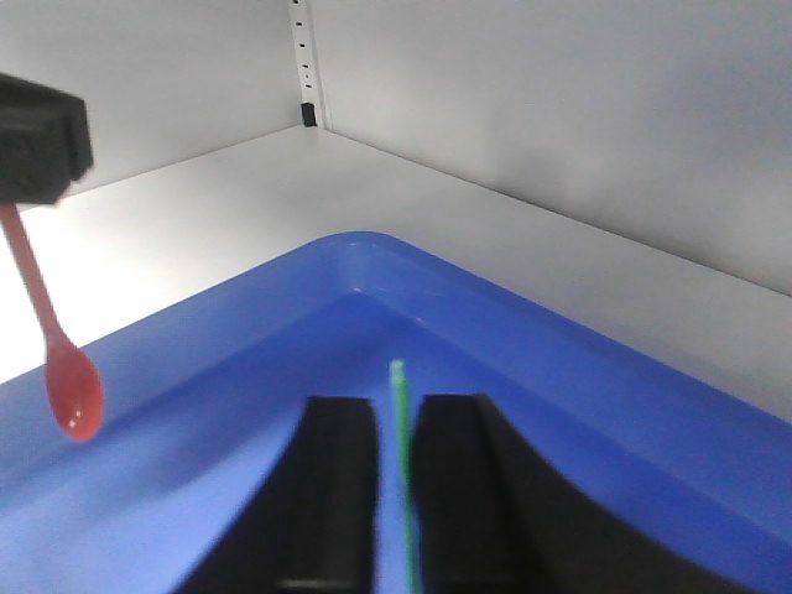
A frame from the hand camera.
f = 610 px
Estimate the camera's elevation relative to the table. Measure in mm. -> It's 213 millimetres up.
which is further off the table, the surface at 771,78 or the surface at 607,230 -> The surface at 771,78 is higher.
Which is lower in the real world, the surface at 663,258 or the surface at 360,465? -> It's the surface at 663,258.
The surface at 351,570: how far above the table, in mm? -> Its height is 155 millimetres.
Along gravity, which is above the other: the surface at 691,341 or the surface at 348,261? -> It's the surface at 348,261.
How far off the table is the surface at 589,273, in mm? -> Its height is 0 millimetres.
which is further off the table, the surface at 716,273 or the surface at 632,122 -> The surface at 632,122 is higher.
